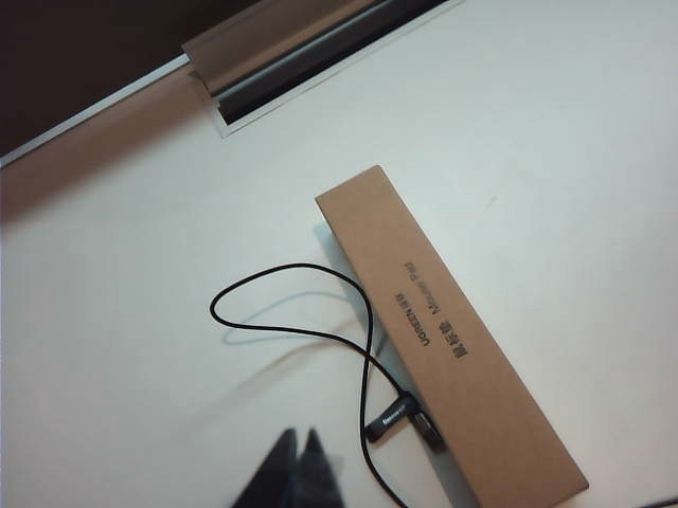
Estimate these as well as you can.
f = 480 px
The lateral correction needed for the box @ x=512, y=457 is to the right.
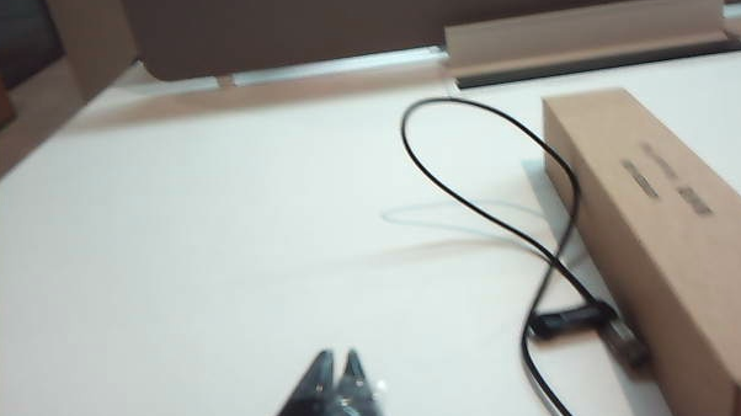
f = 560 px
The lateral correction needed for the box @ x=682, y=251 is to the right.
